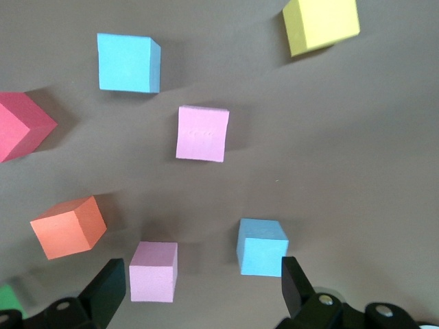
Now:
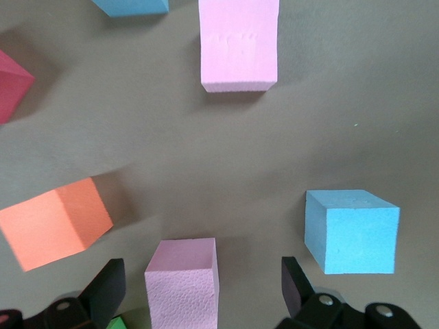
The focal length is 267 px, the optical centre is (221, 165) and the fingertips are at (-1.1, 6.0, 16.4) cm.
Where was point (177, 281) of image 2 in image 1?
[150, 272]
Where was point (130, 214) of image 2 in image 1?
[120, 223]
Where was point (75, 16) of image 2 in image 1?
[90, 85]
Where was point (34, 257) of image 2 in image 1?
[55, 251]
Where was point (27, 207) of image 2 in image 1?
[53, 219]
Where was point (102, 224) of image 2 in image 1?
[100, 229]
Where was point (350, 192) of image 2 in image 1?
[267, 223]
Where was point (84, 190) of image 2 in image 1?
[90, 207]
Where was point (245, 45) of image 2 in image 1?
[205, 138]
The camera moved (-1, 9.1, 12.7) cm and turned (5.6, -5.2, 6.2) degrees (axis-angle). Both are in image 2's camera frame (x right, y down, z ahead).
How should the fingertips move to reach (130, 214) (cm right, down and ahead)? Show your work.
In image 1: (120, 223)
Lens distortion: small
Without the rotation = (120, 223) rotated by (-5.6, 5.2, -6.2) degrees = (153, 258)
Shift in y = 258 − 214 = 44 px
Pixels from centre = 258 − 165 = 93 px
Depth = (focal length × move down − pixels from centre × move ahead) / shift = (267 × 9.1 − 93 × 12.7) / 44 = (2429.7 − 1181.1) / 44 = 1248.6 / 44 = 28.4 cm
Right of the camera = (x − centre x) × depth / focal length = (130 − 221) × 28.4 / 267 = -9.7 cm
Down from the camera = (y − centre y) × depth / focal length = (214 − 165) × 28.4 / 267 = 5.2 cm
From the fingertips = (right, down, depth) − fingertips = (-9.7, 5.2, 28.4) − (-1.1, 6.0, 16.4) = (-8.6, -0.8, 12.0) cm
Would closing now pinch that exact spot? no
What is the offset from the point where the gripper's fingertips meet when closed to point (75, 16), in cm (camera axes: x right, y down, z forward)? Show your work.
In image 1: (90, 85)
Lens distortion: small
Without the rotation = (90, 85) rotated by (-5.6, 5.2, -6.2) degrees = (115, 128)
Shift in y = 128 − 16 = 112 px
Pixels from centre = 128 − 165 = -37 px
Depth = (focal length × move down − pixels from centre × move ahead) / shift = (267 × 9.1 − (-37) × 12.7) / 112 = (2429.7 − (-469.9)) / 112 = 2899.6 / 112 = 25.9 cm
Right of the camera ≈ -14.4 cm
Down from the camera ≈ -14.8 cm
From the fingertips = (right, down, depth) − fingertips = (-14.4, -14.8, 25.9) − (-1.1, 6.0, 16.4) = (-13.3, -20.8, 9.5) cm
Would closing now pinch that exact spot? no
